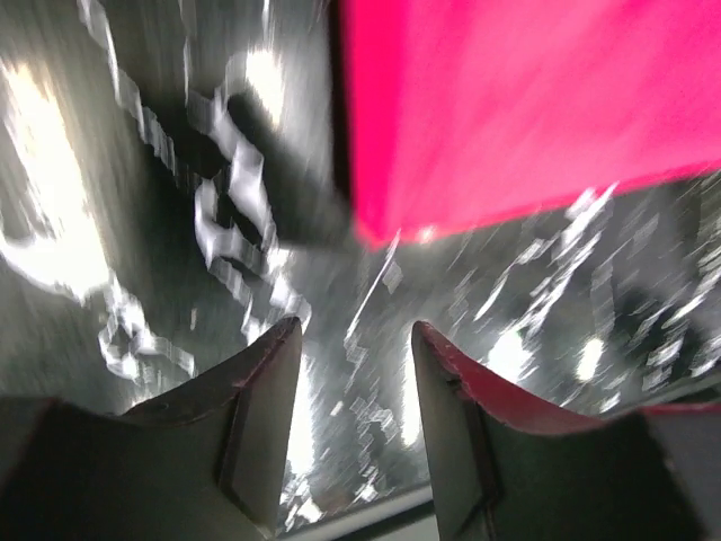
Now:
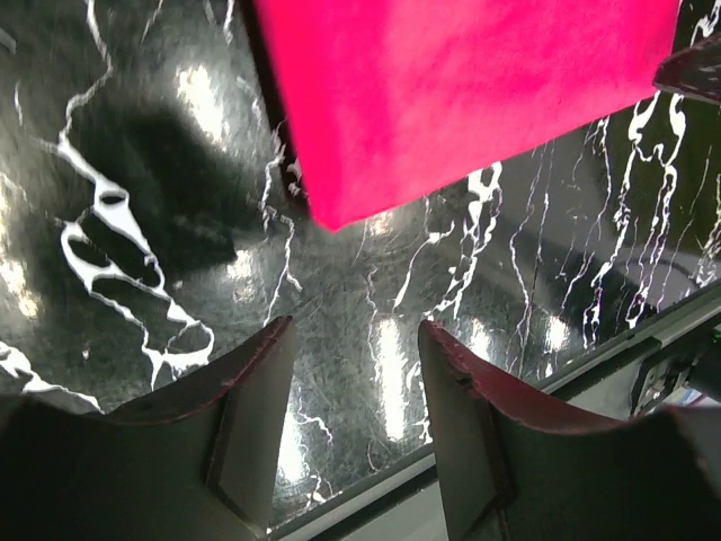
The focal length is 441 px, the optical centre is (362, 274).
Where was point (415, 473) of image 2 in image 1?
hidden
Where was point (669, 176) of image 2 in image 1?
out of view
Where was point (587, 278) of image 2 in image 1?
[660, 320]
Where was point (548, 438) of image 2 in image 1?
on the gripper
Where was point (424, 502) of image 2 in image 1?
hidden
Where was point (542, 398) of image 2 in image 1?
on the gripper
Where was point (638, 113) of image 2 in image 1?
out of view
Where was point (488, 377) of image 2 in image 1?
on the gripper
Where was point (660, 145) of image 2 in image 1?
out of view
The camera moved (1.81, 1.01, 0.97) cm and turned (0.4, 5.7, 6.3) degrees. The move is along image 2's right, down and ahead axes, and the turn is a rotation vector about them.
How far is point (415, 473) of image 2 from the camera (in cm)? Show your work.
Match in image 1: hidden, so can't triangulate
Depth by eye: about 29.8 cm
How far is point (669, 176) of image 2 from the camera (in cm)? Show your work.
Match in image 1: out of view, so can't triangulate
Depth by eye: about 30.8 cm
